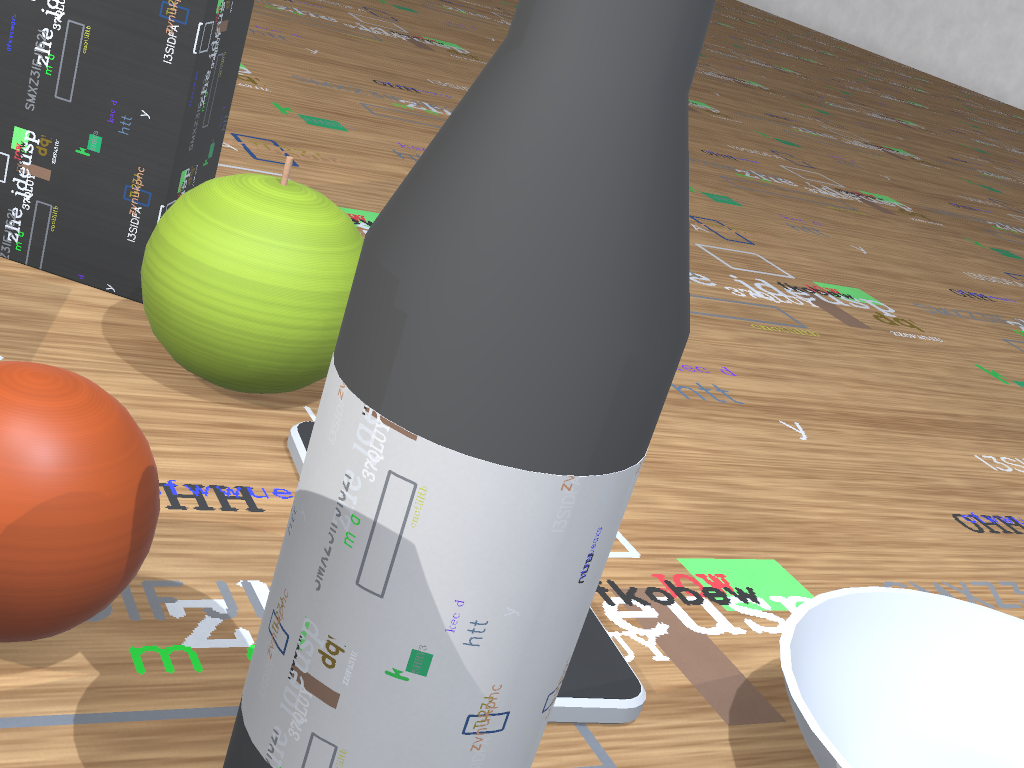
real distance the spot at pixel column 897, row 569 to the spot at pixel column 374, row 697	0.34 m
3D dist the spot at pixel column 122, row 732 to the spot at pixel column 894, row 598	0.24 m
depth to the spot at pixel column 374, row 697	0.23 m
more remote of the spot at pixel column 122, row 732 and the spot at pixel column 270, row 638	the spot at pixel column 122, row 732
